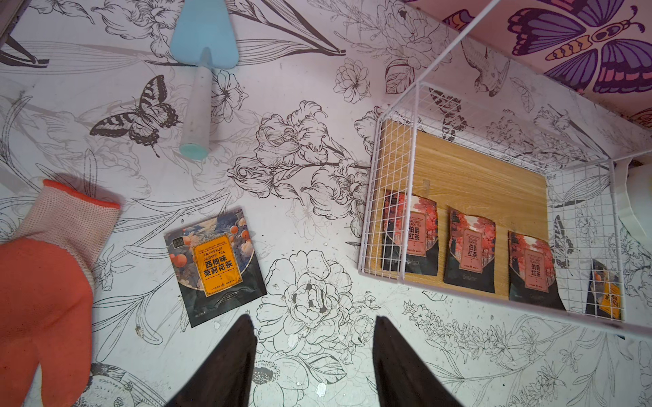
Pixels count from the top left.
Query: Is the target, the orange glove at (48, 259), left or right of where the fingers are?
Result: Left.
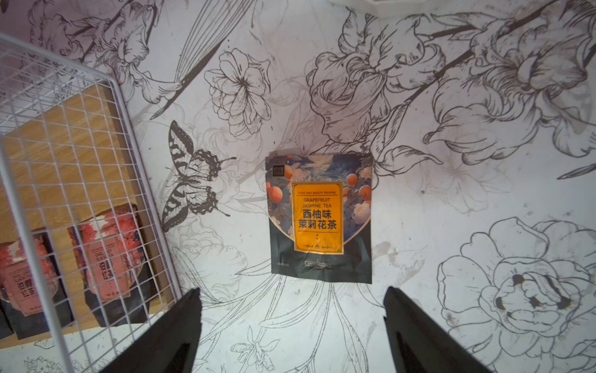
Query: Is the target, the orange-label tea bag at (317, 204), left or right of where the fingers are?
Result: Right.
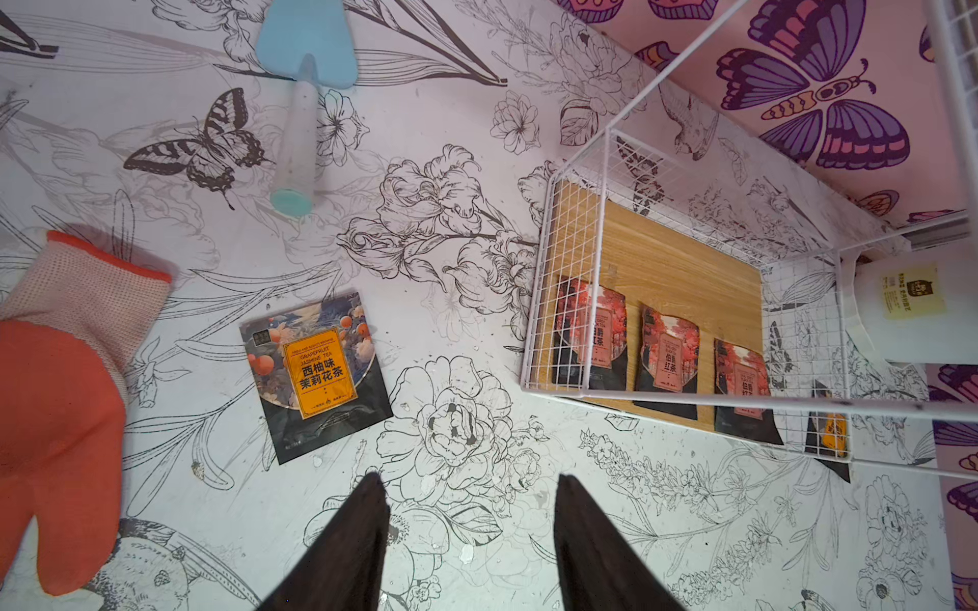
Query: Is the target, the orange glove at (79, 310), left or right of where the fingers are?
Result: Left.
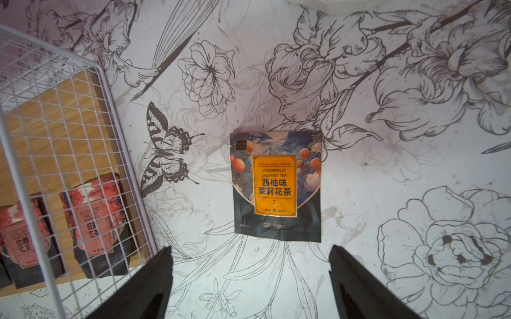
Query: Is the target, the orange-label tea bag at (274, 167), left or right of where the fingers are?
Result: Right.
